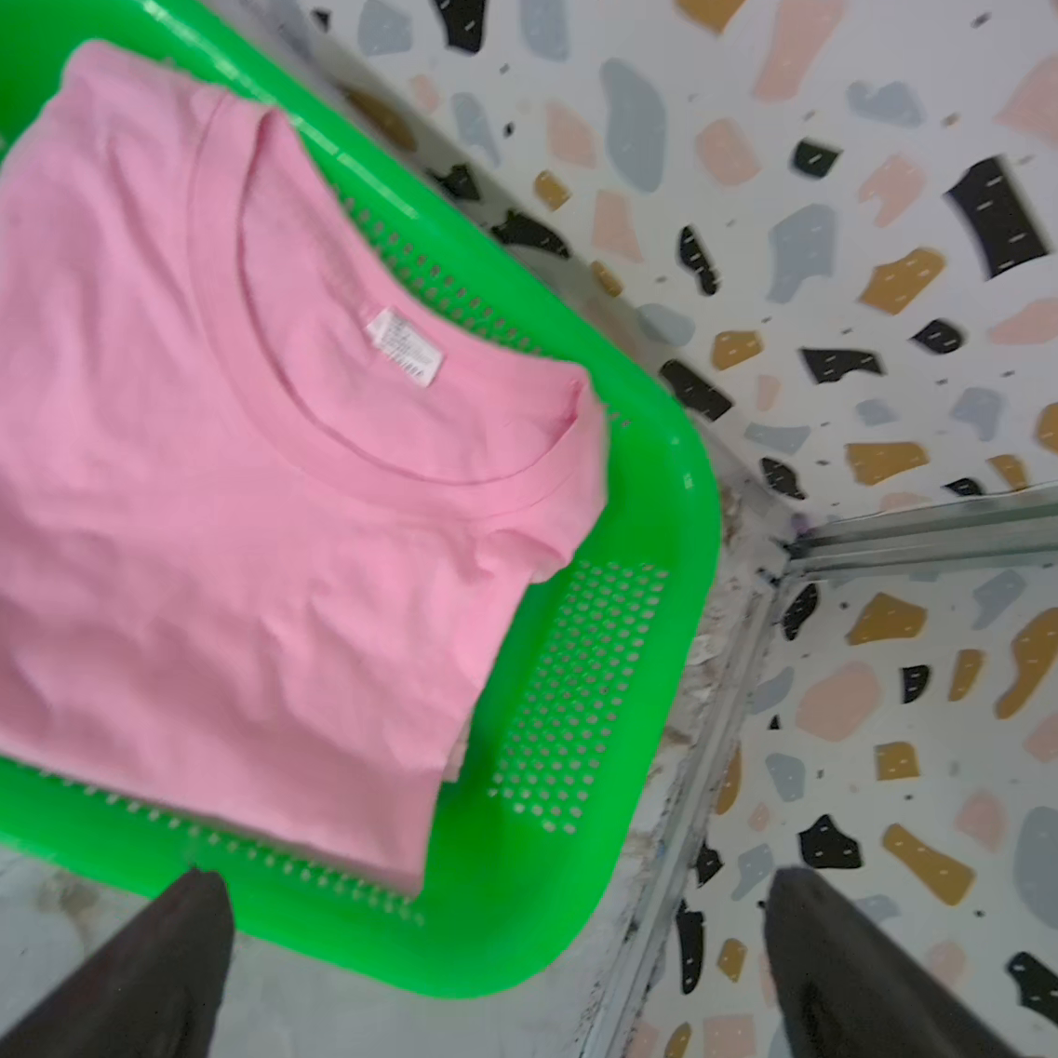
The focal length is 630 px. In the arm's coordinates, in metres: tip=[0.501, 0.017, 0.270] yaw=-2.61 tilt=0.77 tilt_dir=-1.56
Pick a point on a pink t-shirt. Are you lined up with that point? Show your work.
Pink t-shirt: at (165, 491)
Where the gripper would land if it went straight down: (316, 758)
Gap right in the image ≈ -0.062 m
Gap up in the image ≈ 0.097 m
Image right, in the arm's axes = (cos(yaw), sin(yaw)) = (cos(-2.61), sin(-2.61)) = (-0.862, -0.507)
Image up, in the arm's axes = (-sin(yaw), cos(yaw)) = (0.507, -0.862)
Move = gap right × image right + gap up × image up = -0.062 × (-0.862, -0.507) + 0.097 × (0.507, -0.862) = (0.103, -0.052) m
New position = tip + move = (0.501, 0.017) + (0.103, -0.052) = (0.604, -0.035) m
Length of the move = √(0.103² + (-0.052)²) = 0.115 m
Lined up (within 0.02 m)? 0.115 ≥ 0.02, so no
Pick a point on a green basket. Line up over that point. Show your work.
Green basket: at (540, 918)
Where the gripper would land if it went straight down: (316, 758)
Gap right in the image ≈ 0.091 m
Gap up in the image ≈ -0.062 m
Image right, in the arm's axes = (cos(yaw), sin(yaw)) = (cos(-2.61), sin(-2.61)) = (-0.862, -0.507)
Image up, in the arm's axes = (-sin(yaw), cos(yaw)) = (0.507, -0.862)
Move = gap right × image right + gap up × image up = 0.091 × (-0.862, -0.507) + (-0.062) × (0.507, -0.862) = (-0.110, 0.007) m
New position = tip + move = (0.501, 0.017) + (-0.110, 0.007) = (0.391, 0.024) m
Length of the move = √((-0.110)² + 0.007²) = 0.110 m
Lined up already (within 0.02 m)? 0.110 ≥ 0.02, so no
